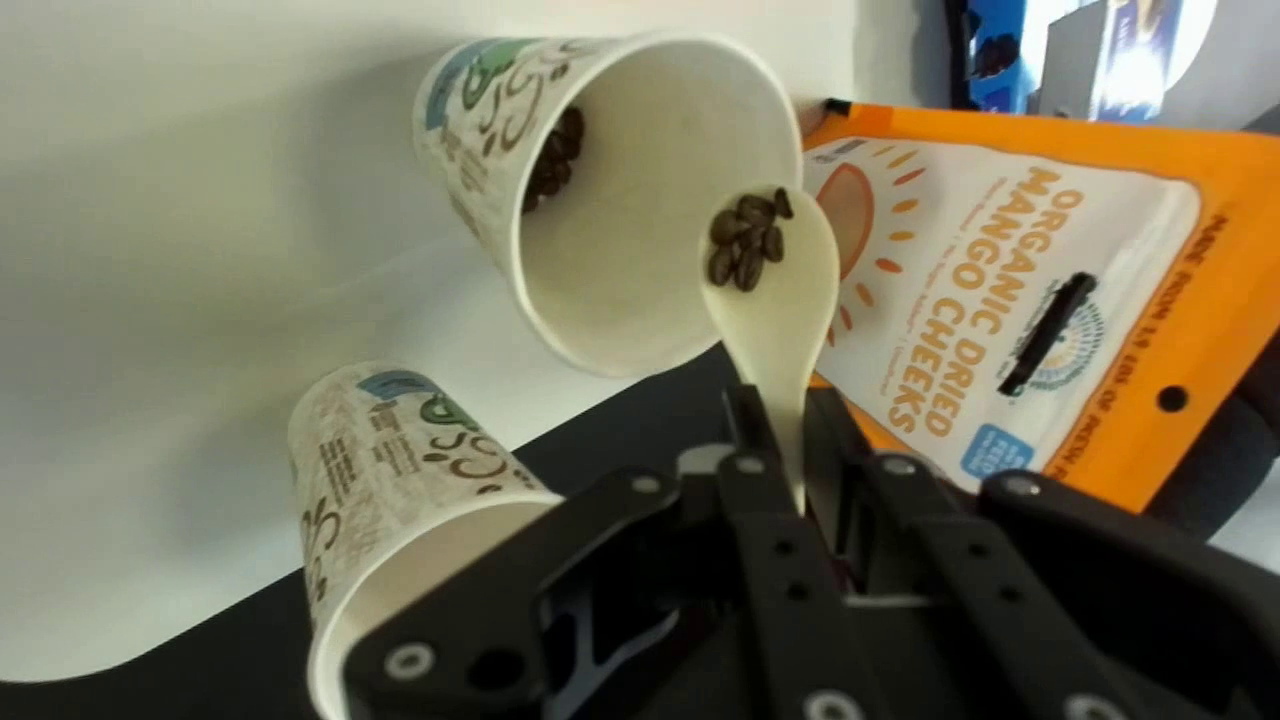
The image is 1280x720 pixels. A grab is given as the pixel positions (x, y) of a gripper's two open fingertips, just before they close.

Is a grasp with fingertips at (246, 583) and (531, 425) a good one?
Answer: Yes

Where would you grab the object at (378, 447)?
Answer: [[254, 547], [534, 439]]

